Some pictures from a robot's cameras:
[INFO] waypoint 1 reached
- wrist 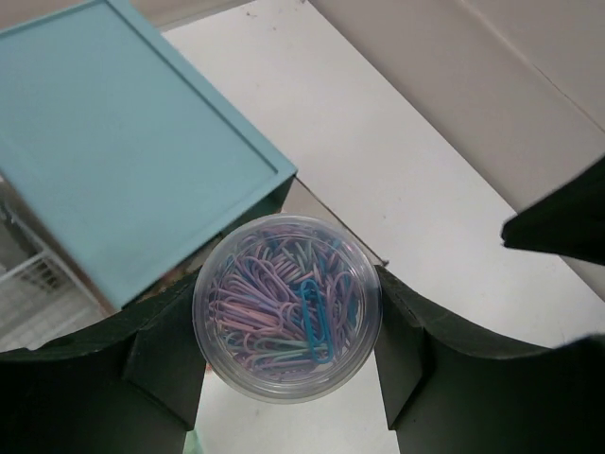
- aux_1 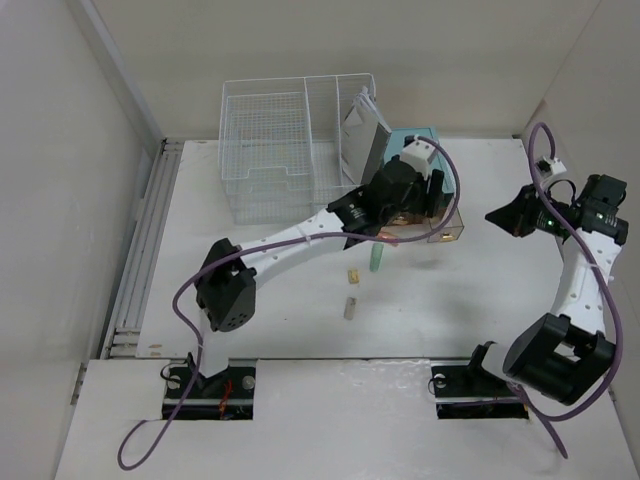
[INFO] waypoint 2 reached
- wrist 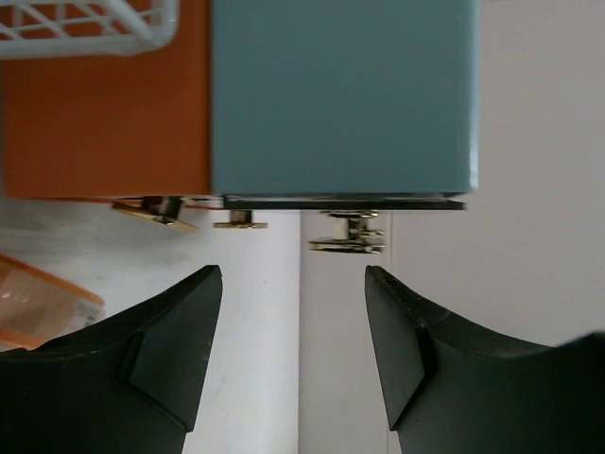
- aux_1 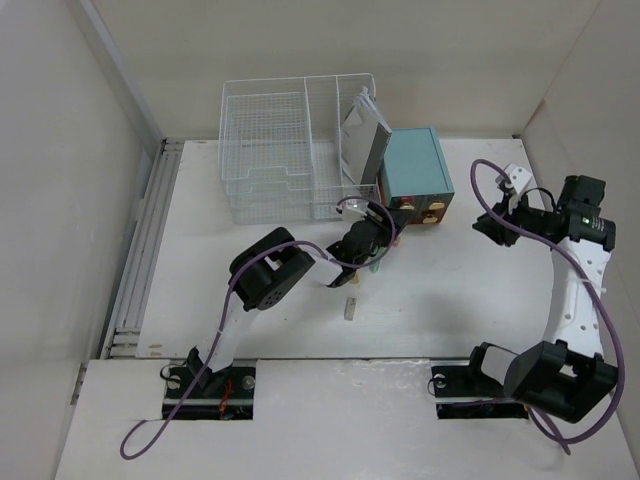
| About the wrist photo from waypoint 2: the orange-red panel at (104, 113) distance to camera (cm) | 10.9 |
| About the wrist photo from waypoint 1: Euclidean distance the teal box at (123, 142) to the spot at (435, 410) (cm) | 27.3 |
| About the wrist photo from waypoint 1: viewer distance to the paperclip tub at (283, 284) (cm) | 12.0 |
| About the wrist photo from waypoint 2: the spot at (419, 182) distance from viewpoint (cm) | 9.2 |
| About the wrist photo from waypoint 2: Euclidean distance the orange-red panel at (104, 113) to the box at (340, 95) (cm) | 7.0 |
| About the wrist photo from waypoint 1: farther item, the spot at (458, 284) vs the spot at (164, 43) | spot at (458, 284) |
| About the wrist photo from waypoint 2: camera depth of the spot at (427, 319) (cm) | 8.7 |
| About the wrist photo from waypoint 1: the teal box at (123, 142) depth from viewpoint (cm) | 27.0 |
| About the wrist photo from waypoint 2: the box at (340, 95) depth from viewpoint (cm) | 9.5 |
